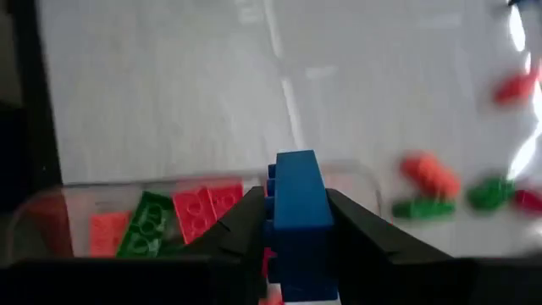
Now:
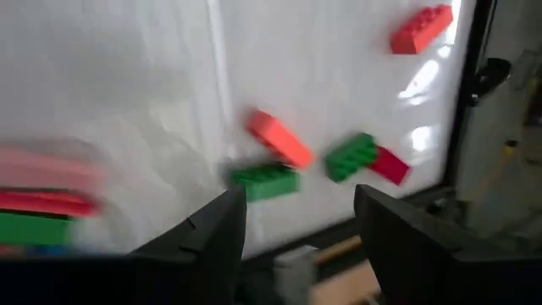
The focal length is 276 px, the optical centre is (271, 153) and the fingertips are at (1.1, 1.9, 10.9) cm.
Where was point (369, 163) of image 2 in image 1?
[507, 197]
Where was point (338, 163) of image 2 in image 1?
[482, 196]
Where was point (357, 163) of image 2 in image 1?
[498, 198]
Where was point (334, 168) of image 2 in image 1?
[480, 200]
